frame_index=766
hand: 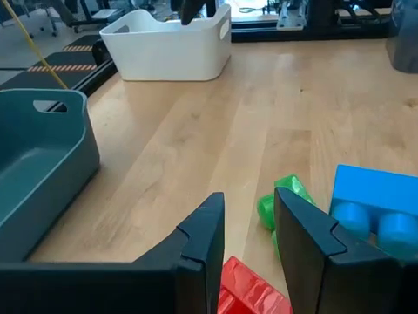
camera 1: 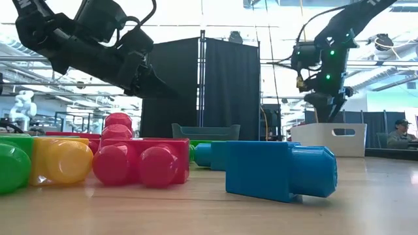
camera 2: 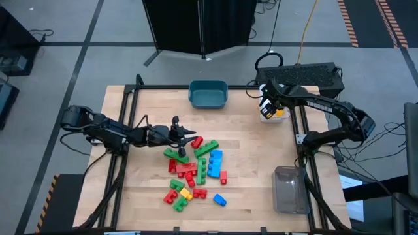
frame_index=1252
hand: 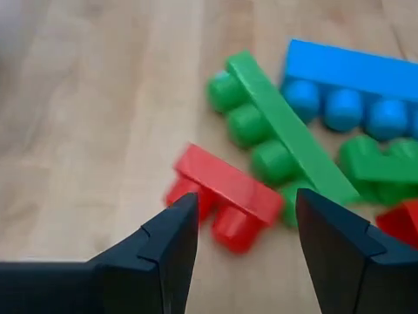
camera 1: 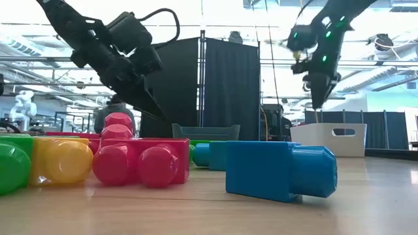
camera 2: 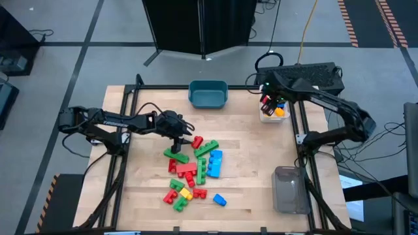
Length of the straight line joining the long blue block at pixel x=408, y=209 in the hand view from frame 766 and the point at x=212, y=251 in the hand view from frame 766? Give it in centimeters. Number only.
17.9
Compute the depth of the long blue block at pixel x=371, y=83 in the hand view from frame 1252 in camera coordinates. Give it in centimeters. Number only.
19.6
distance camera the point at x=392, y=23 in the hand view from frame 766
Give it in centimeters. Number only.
41.5
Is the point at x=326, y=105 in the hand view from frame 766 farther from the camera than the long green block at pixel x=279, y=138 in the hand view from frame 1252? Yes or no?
Yes
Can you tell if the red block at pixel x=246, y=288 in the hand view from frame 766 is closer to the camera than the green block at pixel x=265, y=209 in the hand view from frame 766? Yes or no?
Yes
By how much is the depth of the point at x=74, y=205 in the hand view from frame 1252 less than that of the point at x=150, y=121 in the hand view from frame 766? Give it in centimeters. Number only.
20.3
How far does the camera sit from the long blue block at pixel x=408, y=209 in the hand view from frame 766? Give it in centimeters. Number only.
18.7
